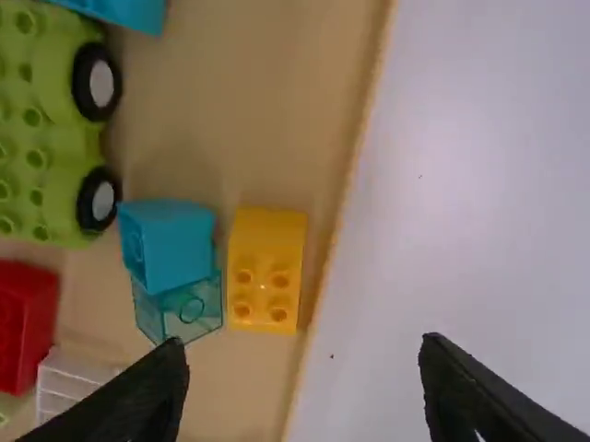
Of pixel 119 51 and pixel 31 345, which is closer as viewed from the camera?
pixel 119 51

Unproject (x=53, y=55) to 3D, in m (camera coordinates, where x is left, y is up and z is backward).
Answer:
(0.088, 0.059, -0.125)

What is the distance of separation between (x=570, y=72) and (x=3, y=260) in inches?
11.02

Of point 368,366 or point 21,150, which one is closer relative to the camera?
point 21,150

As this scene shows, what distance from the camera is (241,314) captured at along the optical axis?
0.162m

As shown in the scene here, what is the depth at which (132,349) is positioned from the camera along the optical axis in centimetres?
20.3

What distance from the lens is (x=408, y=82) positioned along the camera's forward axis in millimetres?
147

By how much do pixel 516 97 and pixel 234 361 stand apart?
18.7cm

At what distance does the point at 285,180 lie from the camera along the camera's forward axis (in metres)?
0.162

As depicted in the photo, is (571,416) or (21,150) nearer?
(21,150)

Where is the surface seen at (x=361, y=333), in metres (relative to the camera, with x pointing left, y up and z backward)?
(-0.031, -0.058, -0.190)

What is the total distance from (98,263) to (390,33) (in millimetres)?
176

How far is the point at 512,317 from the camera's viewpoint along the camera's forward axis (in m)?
0.180

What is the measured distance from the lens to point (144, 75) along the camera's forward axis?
152 mm

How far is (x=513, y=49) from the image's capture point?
0.140 m

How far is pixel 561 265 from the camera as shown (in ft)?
0.554

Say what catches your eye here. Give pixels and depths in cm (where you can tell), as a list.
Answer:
- clear teal block [194, 308]
- yellow block [267, 267]: 15.5 cm
- red block [23, 322]: 17.4 cm

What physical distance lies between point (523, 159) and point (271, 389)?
6.84 inches
